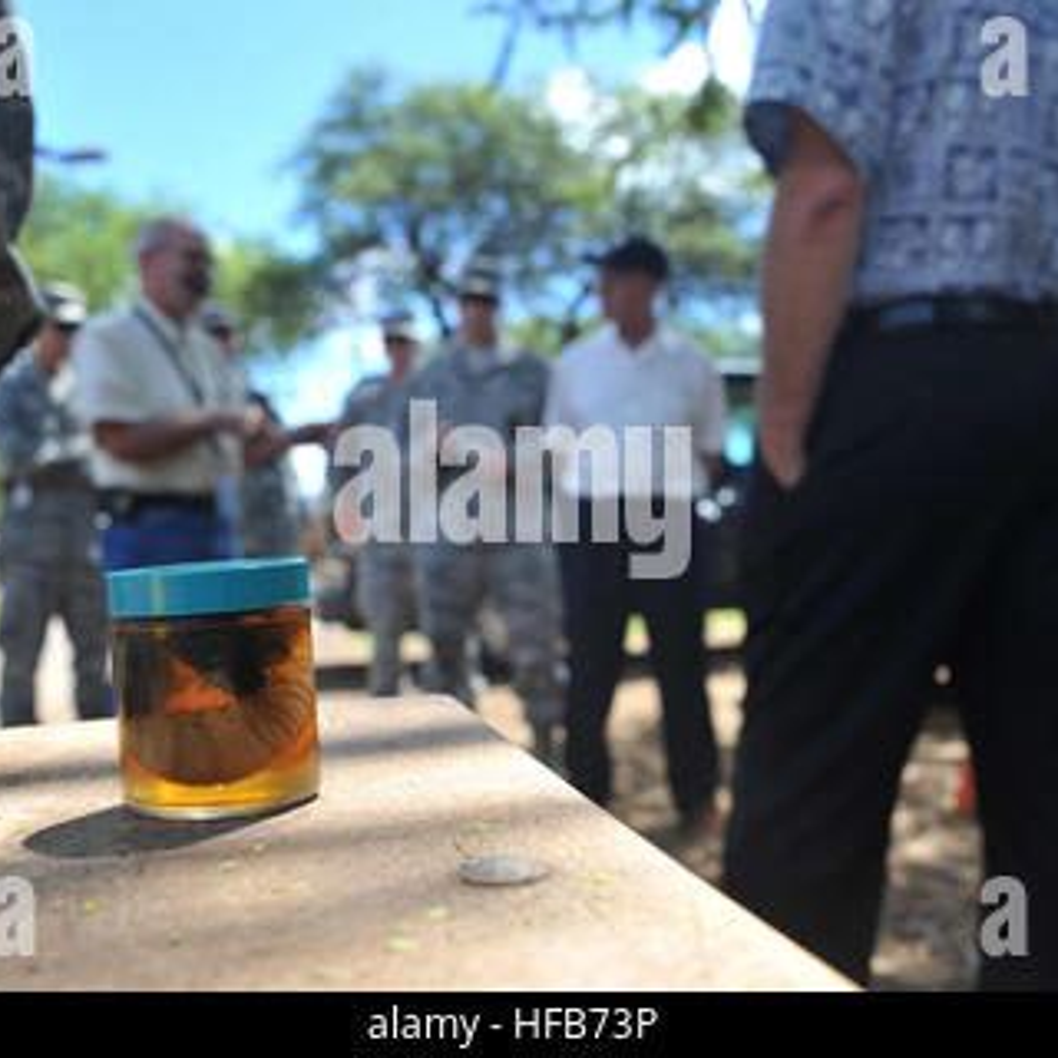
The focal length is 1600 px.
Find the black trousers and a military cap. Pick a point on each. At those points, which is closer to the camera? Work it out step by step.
Black trousers: at (917, 593), depth ≈ 184.4 cm
Military cap: at (636, 259), depth ≈ 371.4 cm
Comparison: 184.4 < 371.4
Closer to the camera: black trousers
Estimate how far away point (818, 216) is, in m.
1.854
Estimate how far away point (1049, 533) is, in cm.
186.3
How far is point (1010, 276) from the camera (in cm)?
186.1
